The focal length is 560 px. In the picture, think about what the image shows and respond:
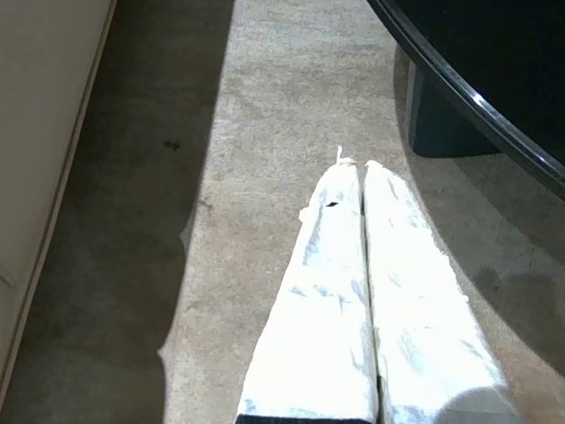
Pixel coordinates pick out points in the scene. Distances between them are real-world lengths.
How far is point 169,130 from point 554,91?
0.594 m

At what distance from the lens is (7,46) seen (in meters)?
0.467

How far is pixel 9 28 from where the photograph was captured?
18.39 inches

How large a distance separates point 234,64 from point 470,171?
0.395 meters

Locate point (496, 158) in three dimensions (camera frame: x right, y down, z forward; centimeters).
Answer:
(31.3, -7.8, 80.3)

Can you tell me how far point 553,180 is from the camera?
0.308 m

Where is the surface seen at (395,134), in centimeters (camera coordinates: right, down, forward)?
(16.8, -11.4, 82.2)

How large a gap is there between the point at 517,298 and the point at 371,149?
0.285 m

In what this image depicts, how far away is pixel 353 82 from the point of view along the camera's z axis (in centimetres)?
86.3

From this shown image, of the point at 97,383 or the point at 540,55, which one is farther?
the point at 97,383

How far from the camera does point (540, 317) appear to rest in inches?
27.75

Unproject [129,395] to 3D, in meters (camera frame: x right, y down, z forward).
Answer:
(-0.180, 0.216, 0.666)

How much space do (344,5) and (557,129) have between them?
0.687 m

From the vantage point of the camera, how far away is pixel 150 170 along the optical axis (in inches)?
31.20

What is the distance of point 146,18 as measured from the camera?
0.911m

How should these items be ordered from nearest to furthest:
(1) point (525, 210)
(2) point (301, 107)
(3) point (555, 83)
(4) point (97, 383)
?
(3) point (555, 83) → (4) point (97, 383) → (1) point (525, 210) → (2) point (301, 107)

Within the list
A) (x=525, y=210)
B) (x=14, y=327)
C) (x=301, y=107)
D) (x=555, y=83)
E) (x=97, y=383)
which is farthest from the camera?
(x=301, y=107)

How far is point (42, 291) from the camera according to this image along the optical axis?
714 mm

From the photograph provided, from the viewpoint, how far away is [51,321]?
0.700 m

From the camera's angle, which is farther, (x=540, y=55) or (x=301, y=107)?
(x=301, y=107)

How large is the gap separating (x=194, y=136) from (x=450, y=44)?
52.9 centimetres

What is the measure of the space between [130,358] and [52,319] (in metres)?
0.110

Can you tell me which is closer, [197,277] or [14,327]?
[14,327]
